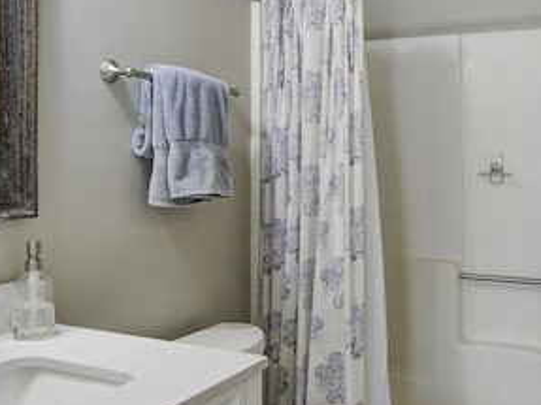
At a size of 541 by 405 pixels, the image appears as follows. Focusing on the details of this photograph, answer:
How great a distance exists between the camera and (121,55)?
64.2 inches

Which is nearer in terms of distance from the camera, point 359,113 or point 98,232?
point 98,232

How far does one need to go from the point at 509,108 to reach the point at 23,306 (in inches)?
73.4

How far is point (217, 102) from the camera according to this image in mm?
1746

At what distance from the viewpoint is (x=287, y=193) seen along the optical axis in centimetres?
209

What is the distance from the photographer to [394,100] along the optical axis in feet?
8.33

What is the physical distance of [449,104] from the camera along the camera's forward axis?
2438 mm

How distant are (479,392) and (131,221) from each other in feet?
5.11

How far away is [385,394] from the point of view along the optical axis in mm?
2064

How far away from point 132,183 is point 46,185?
0.27 m

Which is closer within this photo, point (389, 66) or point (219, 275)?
point (219, 275)

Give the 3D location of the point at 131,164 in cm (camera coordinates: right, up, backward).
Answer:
(-36, 10, -167)

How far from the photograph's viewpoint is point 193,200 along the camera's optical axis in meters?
1.74

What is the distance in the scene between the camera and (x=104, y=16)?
1.58 meters

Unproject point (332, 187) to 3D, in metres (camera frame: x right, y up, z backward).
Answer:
(0.21, 0.05, -2.00)

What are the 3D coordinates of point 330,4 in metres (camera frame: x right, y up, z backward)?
(0.21, 0.67, -2.00)

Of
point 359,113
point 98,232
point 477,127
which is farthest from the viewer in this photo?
point 477,127

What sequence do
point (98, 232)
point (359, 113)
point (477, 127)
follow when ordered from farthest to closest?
point (477, 127) > point (359, 113) > point (98, 232)

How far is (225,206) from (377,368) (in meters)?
0.75

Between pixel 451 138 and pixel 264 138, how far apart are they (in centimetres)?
83

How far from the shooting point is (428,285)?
250cm

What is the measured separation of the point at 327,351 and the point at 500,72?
4.25 feet

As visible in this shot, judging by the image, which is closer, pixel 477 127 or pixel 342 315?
pixel 342 315
